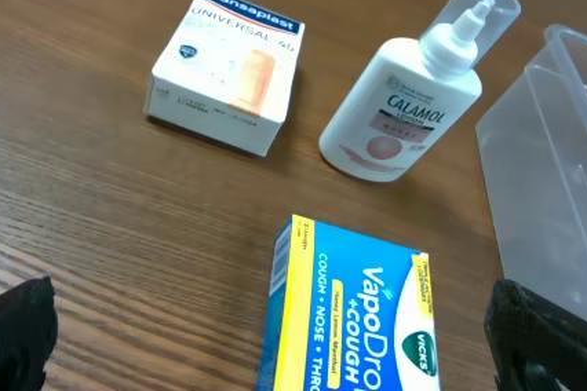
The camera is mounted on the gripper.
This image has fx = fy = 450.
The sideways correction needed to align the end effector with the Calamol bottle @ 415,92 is 3 in to the right.
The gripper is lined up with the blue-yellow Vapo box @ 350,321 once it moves 1 in to the right and 4 in down.
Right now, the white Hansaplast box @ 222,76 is 7 in from the gripper tips.
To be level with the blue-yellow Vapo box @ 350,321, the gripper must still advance 3 in.
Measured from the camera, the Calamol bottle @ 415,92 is 9 in away.
